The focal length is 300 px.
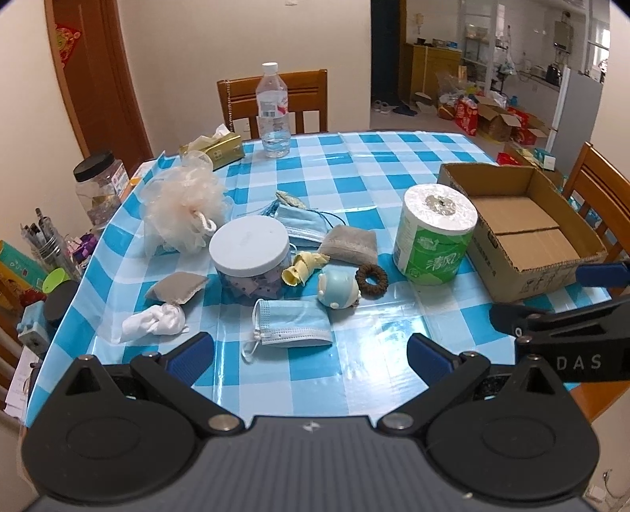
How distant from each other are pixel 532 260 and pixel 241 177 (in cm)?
58.3

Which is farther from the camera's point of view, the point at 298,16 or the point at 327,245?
the point at 298,16

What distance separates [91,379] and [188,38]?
231.3cm

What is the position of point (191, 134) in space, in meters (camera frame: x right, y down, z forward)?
(-0.975, -0.971, 2.071)

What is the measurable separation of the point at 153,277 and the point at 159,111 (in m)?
2.104

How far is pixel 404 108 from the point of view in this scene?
334.7 centimetres

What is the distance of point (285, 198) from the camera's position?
48.0 cm

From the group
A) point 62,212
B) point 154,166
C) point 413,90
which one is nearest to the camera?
point 154,166

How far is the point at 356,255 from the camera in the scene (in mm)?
406

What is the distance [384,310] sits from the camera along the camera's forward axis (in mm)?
356

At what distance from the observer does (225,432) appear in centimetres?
5.5

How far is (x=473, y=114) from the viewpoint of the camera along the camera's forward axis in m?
2.636

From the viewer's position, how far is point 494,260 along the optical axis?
0.342 m

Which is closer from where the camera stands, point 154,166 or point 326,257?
point 326,257

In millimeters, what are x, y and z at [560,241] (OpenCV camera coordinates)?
(459, -32, 411)

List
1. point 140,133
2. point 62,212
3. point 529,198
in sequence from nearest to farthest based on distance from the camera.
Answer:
point 529,198 → point 62,212 → point 140,133

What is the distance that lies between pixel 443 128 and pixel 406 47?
1.393m

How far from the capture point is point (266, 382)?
0.971 feet

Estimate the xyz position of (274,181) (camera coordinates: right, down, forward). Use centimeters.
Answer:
(-8.1, -15.2, 58.5)

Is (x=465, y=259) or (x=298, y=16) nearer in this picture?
(x=465, y=259)

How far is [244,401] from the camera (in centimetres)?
27.9

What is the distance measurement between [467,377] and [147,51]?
8.078ft

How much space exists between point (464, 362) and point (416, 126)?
10.905 ft
